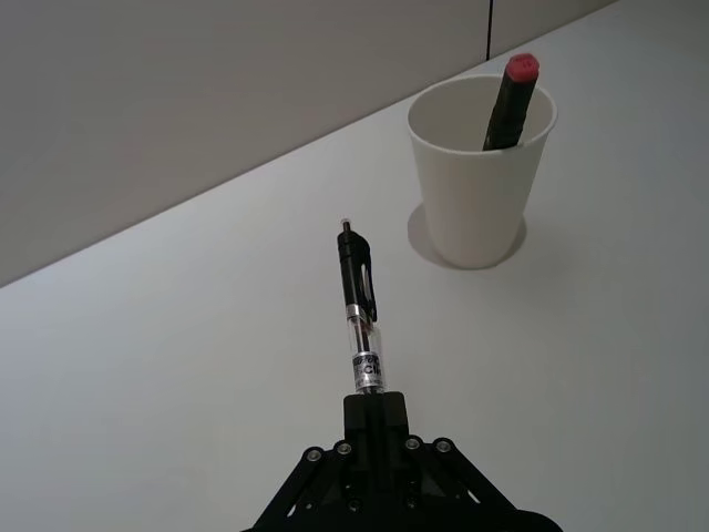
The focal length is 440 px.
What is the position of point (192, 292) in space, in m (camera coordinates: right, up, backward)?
(-0.127, -0.025, -0.336)

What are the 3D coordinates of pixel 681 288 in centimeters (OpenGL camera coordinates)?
(21.8, -1.9, -29.0)

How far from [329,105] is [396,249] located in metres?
0.20

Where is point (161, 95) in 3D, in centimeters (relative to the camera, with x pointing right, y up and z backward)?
(-16.6, 13.9, -36.8)

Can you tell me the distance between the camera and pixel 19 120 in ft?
1.06

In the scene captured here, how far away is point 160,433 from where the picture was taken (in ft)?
0.86

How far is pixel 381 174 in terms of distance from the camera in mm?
405

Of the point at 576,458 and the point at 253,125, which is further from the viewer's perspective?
the point at 253,125

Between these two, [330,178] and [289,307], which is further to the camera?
[330,178]

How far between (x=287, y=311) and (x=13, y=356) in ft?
0.66

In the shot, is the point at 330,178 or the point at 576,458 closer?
the point at 576,458

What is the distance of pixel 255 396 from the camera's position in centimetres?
27.3

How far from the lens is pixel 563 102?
0.45 meters

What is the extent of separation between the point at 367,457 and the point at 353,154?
0.34 meters

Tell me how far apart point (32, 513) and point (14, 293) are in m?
0.19

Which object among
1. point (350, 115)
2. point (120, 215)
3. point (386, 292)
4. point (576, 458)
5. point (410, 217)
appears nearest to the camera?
point (576, 458)

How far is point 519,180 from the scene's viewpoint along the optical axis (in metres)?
0.26

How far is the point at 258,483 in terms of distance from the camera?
0.785 feet

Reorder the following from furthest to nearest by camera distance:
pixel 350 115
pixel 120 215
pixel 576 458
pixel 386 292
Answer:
pixel 350 115
pixel 120 215
pixel 386 292
pixel 576 458

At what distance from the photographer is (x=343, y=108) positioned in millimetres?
469

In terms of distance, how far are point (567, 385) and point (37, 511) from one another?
31.0cm

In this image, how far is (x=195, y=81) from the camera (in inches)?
14.81

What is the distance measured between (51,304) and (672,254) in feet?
1.55
